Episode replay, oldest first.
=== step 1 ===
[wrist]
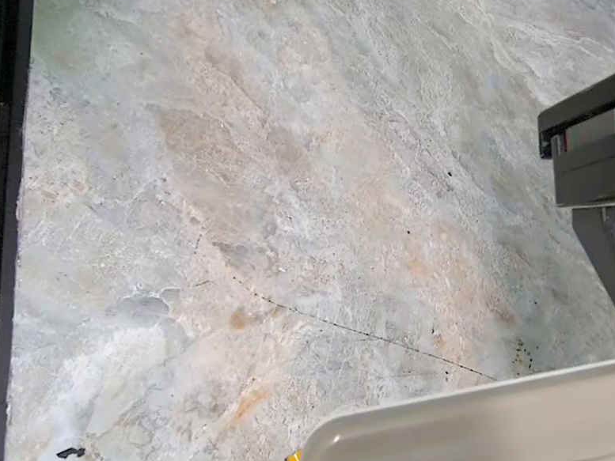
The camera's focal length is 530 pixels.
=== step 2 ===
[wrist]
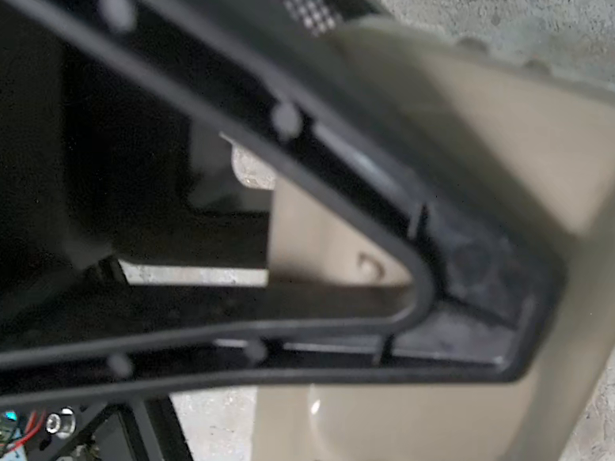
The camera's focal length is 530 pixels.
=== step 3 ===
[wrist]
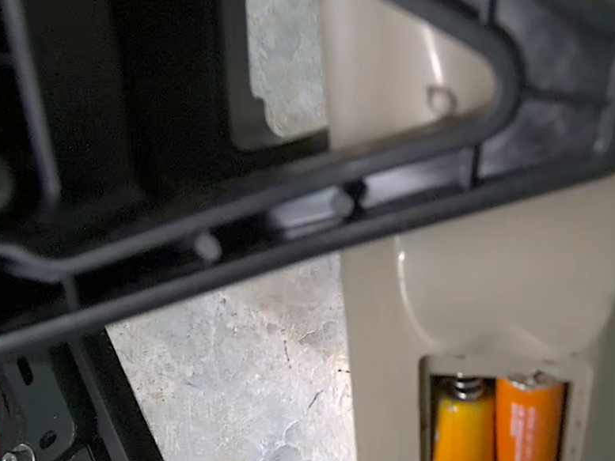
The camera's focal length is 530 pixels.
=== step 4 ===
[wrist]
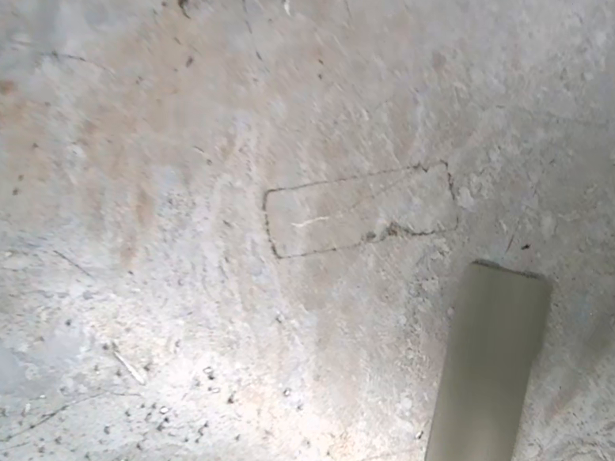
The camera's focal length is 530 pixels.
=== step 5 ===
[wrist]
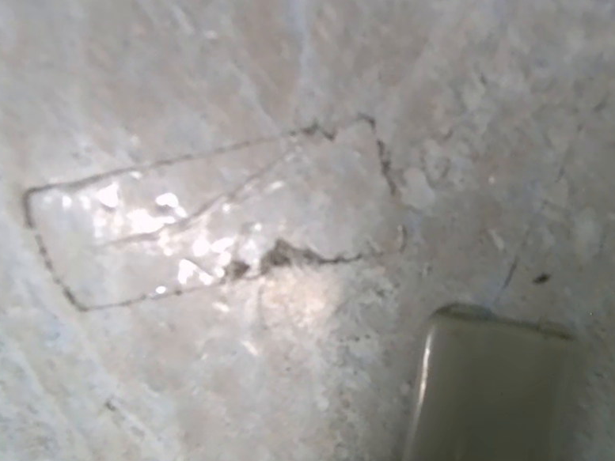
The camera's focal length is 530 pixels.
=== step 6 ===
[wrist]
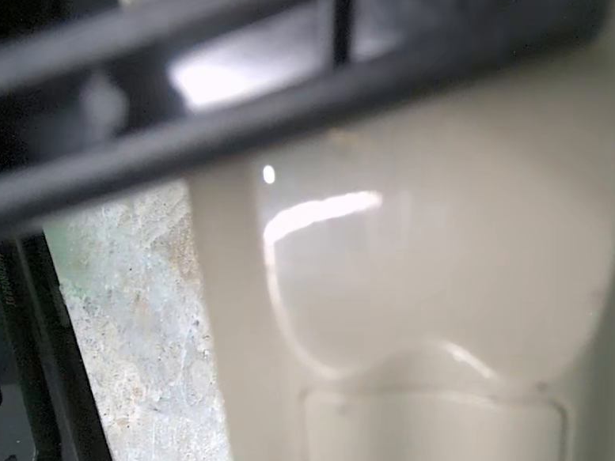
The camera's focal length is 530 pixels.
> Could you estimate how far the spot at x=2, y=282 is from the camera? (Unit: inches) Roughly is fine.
13 in from the camera.
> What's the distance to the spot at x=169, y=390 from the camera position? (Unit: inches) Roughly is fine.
Estimated at 10 in.
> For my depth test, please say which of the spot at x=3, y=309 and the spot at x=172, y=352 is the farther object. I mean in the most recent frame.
It would be the spot at x=3, y=309.
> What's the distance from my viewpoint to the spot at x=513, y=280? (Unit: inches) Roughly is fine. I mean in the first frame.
15 in, roughly.
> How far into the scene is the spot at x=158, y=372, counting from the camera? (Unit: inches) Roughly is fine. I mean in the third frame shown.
About 11 in.
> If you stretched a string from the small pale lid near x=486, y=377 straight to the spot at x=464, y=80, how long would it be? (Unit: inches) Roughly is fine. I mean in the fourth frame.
Around 3 in, point to point.
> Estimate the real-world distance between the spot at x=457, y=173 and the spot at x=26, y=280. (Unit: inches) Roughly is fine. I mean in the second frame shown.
My estimate is 2 in.
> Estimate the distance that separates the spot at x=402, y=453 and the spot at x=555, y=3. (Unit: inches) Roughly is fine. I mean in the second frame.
They're about 9 in apart.
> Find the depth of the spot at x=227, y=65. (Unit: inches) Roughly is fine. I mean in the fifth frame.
The spot at x=227, y=65 sits about 3 in away.
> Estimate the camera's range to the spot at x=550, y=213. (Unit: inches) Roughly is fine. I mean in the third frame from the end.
The depth is 5 in.
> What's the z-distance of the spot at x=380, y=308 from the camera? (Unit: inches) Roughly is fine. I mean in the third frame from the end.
I'd say 6 in.
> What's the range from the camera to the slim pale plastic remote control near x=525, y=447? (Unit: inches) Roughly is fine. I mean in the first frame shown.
That's 4 in.
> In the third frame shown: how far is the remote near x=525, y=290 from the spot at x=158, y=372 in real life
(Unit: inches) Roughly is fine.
9 in or so.
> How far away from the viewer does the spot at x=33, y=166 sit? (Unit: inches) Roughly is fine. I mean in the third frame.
Roughly 3 in from the viewpoint.
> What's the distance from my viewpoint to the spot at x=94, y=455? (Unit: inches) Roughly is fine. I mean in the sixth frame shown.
It's 11 in away.
